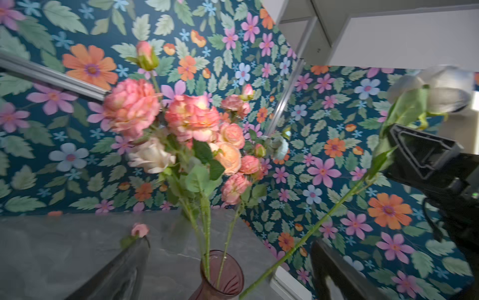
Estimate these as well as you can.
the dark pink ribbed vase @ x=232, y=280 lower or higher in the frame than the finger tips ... Lower.
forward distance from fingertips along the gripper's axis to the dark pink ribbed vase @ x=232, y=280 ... 14.3 cm.
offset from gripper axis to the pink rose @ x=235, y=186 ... Right 0.8 cm, down 15.3 cm.
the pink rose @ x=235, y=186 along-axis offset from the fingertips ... 24.5 cm.
